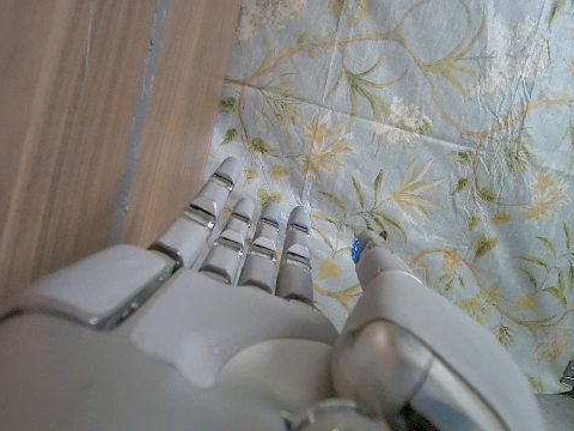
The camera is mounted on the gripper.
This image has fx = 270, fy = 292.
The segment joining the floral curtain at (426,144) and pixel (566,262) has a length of 38.4 centimetres.
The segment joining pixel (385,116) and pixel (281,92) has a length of 18.7 centimetres.
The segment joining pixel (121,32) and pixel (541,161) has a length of 67.4 centimetres.
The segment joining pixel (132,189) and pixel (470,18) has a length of 57.5 centimetres.
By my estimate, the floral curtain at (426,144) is 49.5 centimetres from the camera.
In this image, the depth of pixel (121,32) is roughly 16.1 centimetres.
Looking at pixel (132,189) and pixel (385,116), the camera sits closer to pixel (132,189).
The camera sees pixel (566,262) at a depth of 56.3 centimetres.
